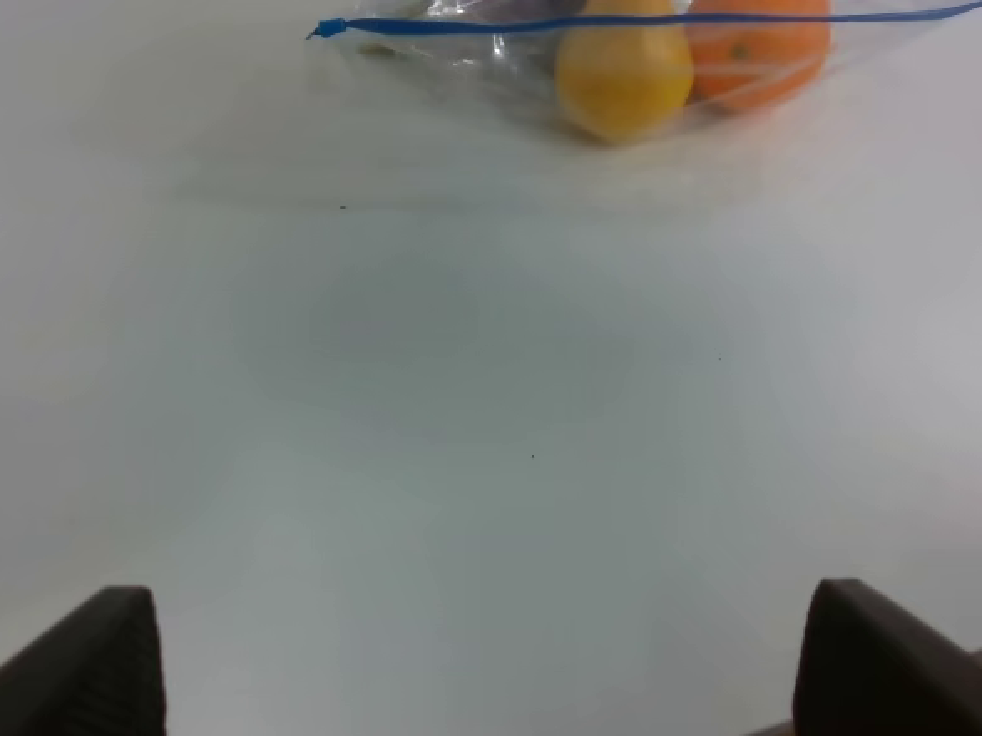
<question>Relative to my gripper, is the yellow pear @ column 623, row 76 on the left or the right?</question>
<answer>right</answer>
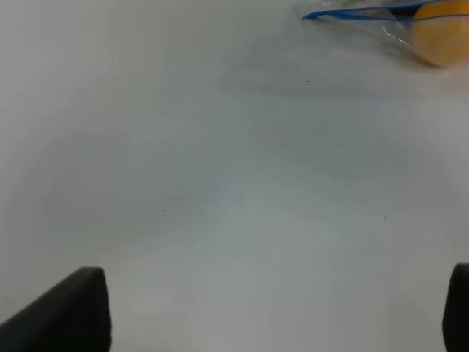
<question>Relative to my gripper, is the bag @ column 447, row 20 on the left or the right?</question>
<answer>right</answer>
